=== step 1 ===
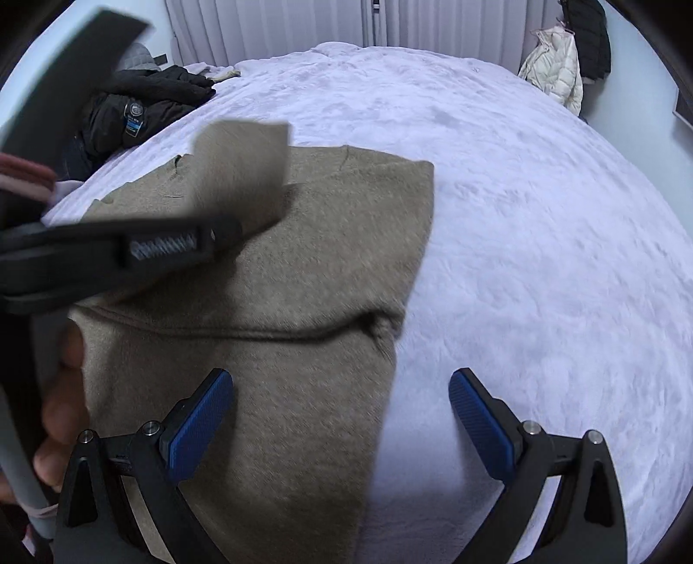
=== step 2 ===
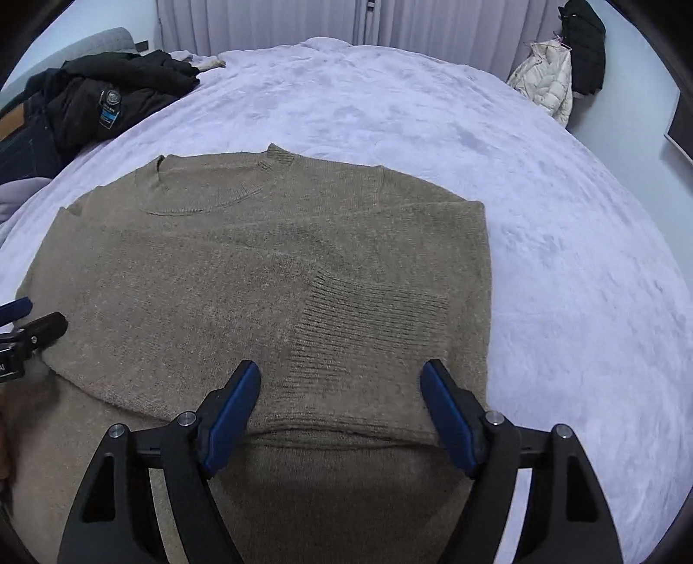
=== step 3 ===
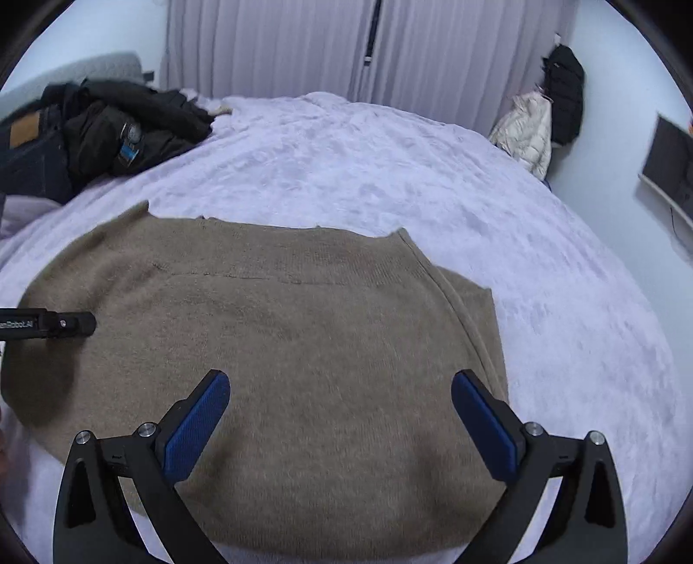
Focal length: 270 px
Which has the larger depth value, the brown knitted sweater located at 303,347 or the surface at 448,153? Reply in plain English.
I'd go with the surface at 448,153.
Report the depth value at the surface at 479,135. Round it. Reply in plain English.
Depth: 101 centimetres.
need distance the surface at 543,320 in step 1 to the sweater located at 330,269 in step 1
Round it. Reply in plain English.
13 centimetres or so.
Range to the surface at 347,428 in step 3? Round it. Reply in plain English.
About 14 centimetres.
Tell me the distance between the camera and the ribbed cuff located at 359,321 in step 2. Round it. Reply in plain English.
It's about 13 centimetres away.
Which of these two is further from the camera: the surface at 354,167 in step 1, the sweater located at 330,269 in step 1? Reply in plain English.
The surface at 354,167 in step 1, I'd say.
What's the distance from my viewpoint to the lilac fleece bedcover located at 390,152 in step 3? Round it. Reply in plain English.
52 centimetres or so.
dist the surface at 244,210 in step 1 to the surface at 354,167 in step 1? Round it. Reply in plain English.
About 11 centimetres apart.
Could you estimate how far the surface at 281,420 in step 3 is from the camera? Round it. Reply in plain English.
Depth: 14 centimetres.
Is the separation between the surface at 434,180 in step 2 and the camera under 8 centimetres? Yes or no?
No.
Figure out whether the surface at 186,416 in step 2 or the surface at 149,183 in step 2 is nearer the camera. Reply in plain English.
I'd say the surface at 186,416 in step 2.
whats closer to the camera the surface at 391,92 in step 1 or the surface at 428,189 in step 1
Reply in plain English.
The surface at 428,189 in step 1 is closer.
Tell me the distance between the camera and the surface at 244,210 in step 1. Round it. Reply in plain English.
Maybe 15 centimetres.
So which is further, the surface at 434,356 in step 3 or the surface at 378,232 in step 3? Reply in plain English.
It's the surface at 378,232 in step 3.
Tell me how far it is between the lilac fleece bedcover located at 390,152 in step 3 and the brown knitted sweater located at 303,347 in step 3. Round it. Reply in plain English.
roughly 50 centimetres
